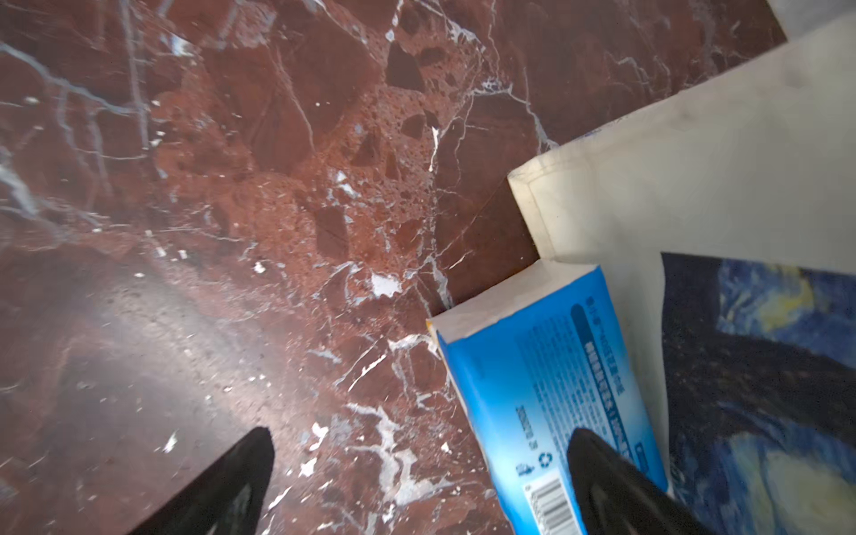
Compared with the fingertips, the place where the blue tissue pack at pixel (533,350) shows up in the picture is higher.
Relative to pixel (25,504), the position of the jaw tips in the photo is higher.
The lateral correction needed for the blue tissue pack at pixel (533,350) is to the right.
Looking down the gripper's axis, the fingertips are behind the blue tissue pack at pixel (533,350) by 2.0 inches.
